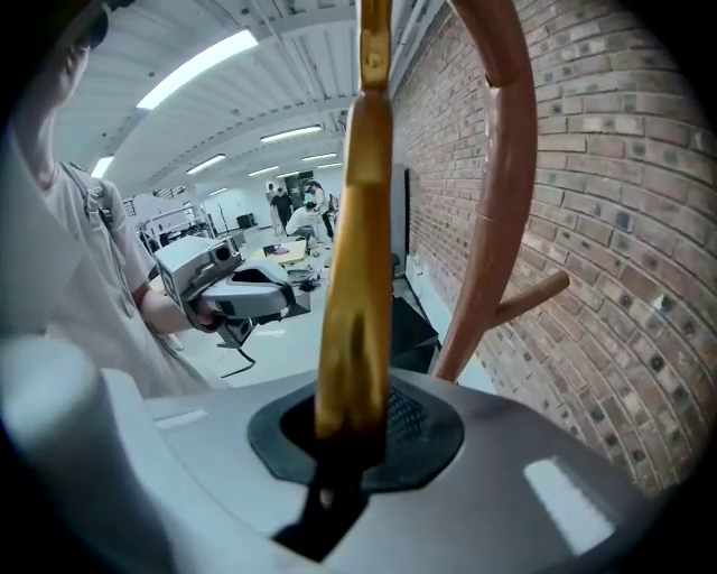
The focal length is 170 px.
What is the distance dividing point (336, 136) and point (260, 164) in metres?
2.618

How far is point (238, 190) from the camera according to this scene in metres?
4.625

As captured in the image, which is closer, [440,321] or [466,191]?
[466,191]

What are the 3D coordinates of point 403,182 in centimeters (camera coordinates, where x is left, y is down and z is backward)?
(-46.0, -113.6, -169.8)

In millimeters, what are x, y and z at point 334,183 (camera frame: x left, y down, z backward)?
(884, -3192, -4873)

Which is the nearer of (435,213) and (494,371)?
(494,371)

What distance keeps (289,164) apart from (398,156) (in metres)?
4.321

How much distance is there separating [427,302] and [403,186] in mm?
1289

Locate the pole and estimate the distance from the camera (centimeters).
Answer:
(493, 225), 9.0 centimeters

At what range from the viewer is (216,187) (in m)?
4.448

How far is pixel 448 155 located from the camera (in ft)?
2.851

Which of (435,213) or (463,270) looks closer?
(463,270)

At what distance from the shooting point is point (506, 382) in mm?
594

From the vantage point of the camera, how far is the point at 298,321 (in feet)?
6.614

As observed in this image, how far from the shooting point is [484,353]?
0.790 meters

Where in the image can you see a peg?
[527, 302]

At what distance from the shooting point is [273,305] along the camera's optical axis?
160 millimetres

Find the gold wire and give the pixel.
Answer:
[356,281]

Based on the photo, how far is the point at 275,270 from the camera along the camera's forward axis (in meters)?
0.192

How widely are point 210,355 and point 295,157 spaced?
556.1 centimetres
